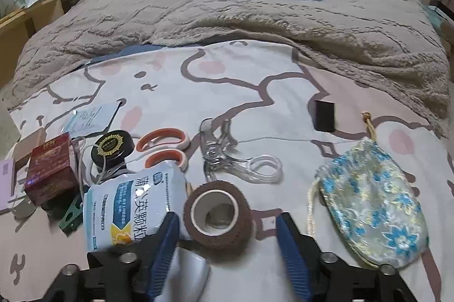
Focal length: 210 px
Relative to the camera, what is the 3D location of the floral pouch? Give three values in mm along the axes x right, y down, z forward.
(112, 32, 135)
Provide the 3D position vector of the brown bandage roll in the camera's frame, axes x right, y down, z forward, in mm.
(-8, 32, 138)
